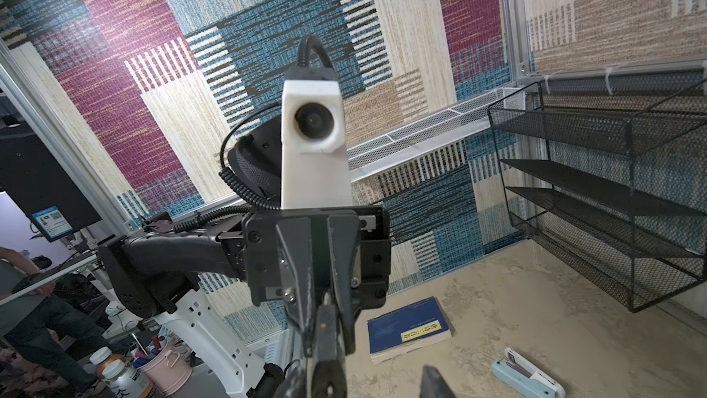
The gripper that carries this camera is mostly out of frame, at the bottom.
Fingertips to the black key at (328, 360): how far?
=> 1.4 centimeters.
